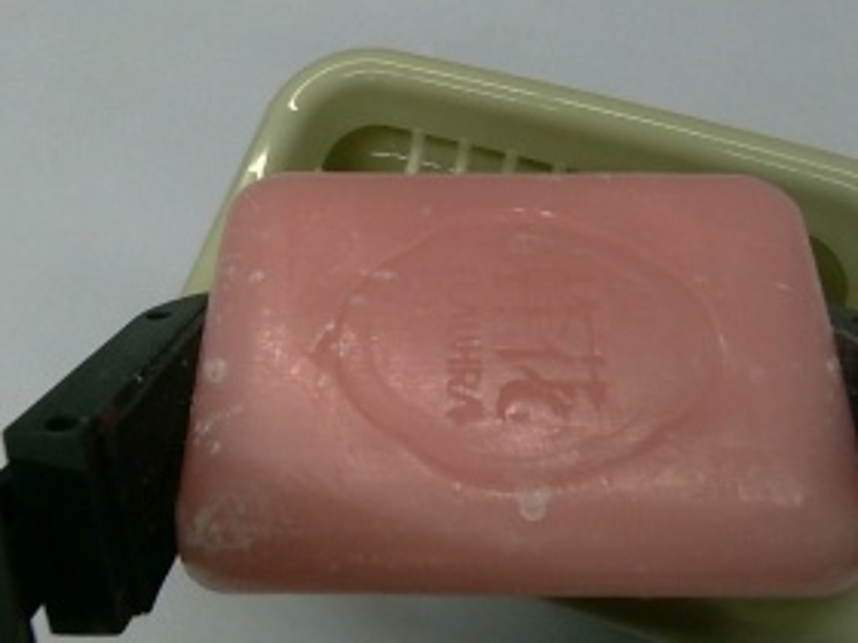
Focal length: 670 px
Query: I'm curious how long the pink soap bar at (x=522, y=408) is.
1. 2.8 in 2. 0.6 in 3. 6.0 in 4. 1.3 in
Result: 1. 2.8 in
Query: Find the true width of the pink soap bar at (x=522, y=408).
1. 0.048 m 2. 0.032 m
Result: 1. 0.048 m
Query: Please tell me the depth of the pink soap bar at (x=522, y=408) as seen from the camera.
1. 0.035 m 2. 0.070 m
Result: 2. 0.070 m
